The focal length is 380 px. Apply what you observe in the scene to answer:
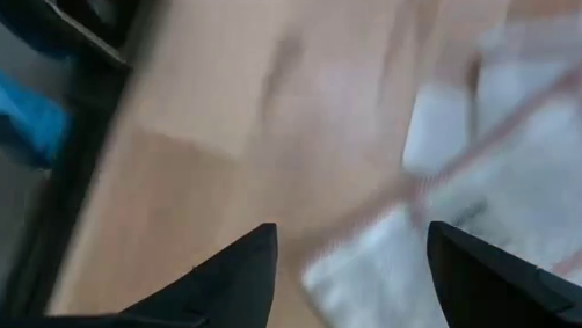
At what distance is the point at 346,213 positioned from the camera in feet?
0.461

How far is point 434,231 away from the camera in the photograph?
97 millimetres

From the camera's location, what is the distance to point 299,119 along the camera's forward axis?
14.7cm

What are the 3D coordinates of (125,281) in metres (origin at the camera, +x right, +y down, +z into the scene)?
(-0.062, 0.044, 0.144)

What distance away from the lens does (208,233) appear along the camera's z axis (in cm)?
14.4

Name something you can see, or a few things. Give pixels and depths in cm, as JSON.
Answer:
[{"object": "hem", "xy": [379, 261], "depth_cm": 13.7}]

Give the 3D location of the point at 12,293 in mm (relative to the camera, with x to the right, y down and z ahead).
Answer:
(-104, 49, 147)

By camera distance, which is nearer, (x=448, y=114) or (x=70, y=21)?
(x=70, y=21)

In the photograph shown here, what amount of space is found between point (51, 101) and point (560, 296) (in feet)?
0.576

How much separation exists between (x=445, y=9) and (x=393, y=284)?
0.364 ft

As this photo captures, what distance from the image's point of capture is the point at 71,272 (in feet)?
0.479

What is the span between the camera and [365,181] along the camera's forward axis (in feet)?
0.465

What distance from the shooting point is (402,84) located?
146 mm

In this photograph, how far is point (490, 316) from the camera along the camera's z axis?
0.070m

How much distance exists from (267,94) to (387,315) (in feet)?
0.315

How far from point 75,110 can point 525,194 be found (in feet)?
0.585

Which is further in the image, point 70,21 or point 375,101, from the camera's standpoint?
point 375,101
